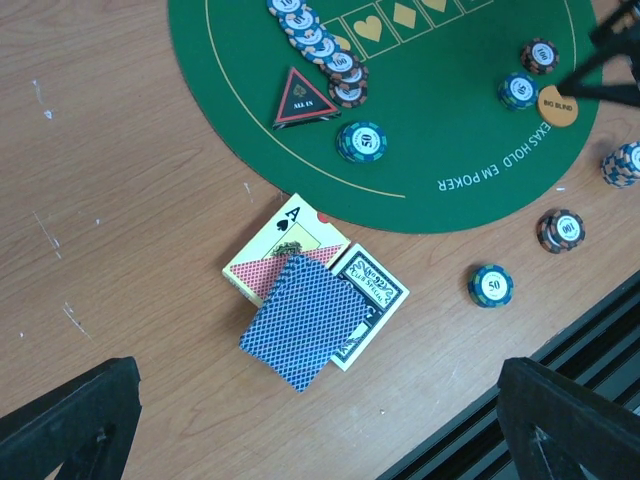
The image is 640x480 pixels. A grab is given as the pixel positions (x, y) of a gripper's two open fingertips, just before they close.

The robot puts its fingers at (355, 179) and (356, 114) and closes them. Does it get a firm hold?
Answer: Yes

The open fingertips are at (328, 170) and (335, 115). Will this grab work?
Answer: No

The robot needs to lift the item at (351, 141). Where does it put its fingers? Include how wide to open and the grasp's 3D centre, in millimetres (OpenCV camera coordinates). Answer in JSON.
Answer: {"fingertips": [[315, 140], [401, 150]], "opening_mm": 85, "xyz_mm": [42, -93, 378]}

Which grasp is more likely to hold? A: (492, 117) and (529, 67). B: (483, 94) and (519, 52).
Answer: A

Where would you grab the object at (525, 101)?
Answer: [[495, 73], [532, 115]]

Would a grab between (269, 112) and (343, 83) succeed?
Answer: No

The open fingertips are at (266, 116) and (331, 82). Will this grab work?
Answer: No

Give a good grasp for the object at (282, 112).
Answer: [[289, 64], [309, 134]]

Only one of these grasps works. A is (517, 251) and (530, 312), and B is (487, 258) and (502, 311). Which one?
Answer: B

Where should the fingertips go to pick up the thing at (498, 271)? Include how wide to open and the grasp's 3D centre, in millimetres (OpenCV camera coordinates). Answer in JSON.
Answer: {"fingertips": [[482, 255], [494, 318]], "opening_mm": 60, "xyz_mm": [165, 43, 373]}

